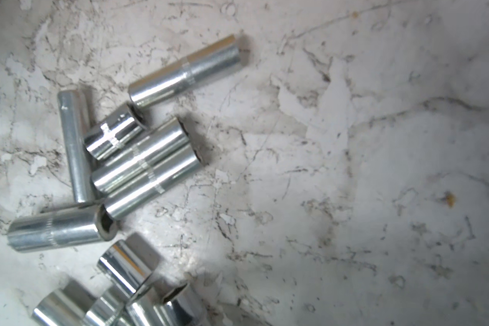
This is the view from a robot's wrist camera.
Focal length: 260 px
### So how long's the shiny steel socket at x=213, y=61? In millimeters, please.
49 mm

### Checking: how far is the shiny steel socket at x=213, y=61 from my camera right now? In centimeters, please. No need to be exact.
10 cm

